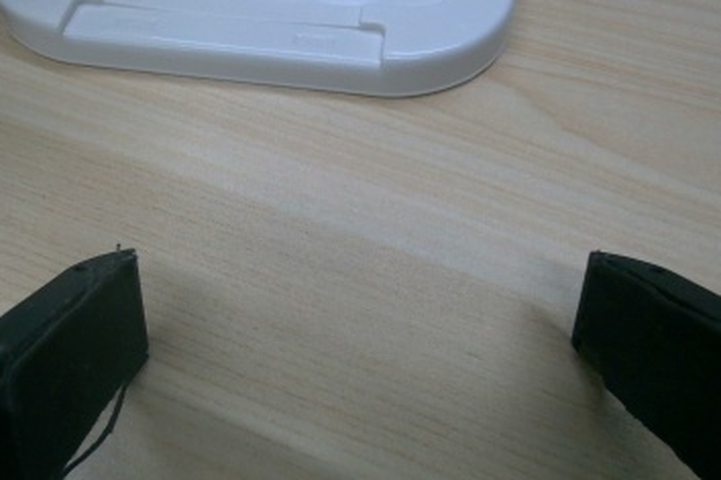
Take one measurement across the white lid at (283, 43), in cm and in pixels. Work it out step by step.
Physical size: about 14.6 cm
Edge pixels: (25, 43), (504, 43)
Size in pixels = 504 - 25 = 479 px
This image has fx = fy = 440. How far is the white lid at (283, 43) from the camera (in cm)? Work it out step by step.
Depth = focal length * physical size / size in pixels = 440 * 14.6 / 479 = 13.4 cm
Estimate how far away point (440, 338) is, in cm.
9.8
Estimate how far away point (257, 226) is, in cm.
11.1
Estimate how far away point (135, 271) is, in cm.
7.7
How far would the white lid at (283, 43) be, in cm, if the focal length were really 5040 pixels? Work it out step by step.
Depth = focal length * physical size / size in pixels = 5040 * 14.6 / 479 = 153.6 cm
